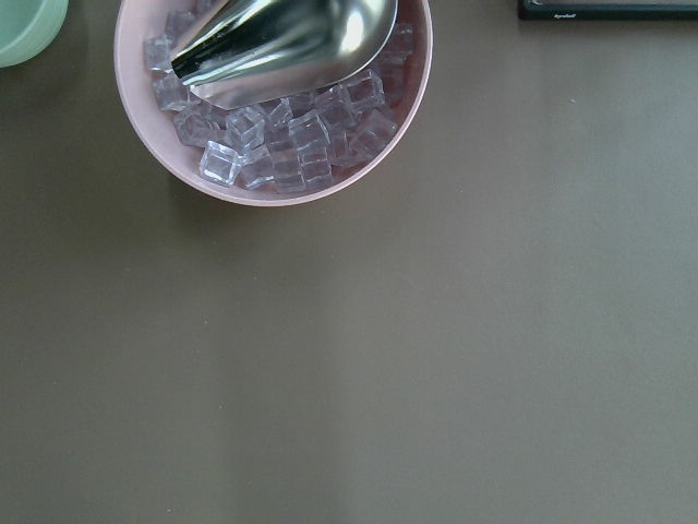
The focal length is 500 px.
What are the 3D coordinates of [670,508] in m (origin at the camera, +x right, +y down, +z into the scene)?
(0.252, 0.195, 0.395)

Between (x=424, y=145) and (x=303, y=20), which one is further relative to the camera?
(x=424, y=145)

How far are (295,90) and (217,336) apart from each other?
0.208 metres

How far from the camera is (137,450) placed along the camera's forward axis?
0.421 metres

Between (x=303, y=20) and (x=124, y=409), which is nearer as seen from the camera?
(x=303, y=20)

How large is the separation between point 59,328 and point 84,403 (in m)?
0.067

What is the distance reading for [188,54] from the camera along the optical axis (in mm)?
339

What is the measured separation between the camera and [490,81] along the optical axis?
0.406 metres

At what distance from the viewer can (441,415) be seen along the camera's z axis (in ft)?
1.332

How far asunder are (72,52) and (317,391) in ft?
1.156

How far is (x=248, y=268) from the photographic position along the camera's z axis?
416 mm

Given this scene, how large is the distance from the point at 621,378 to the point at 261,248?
306 mm

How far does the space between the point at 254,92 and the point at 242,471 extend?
0.976ft

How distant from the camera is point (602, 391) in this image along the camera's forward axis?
39.9 centimetres

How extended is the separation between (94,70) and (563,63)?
0.387 m

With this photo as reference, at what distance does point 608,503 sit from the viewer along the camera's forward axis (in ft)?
1.304

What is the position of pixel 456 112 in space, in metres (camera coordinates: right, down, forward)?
(0.086, -0.119, 0.407)

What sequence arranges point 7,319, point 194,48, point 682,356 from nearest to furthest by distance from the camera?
point 194,48 → point 682,356 → point 7,319

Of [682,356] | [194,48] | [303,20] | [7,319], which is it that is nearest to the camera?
[303,20]

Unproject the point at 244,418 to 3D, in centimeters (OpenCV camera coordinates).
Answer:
(-8.7, 13.0, 41.6)

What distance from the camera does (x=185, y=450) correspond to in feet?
1.372

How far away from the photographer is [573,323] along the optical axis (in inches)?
15.76

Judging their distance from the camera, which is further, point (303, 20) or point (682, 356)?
point (682, 356)
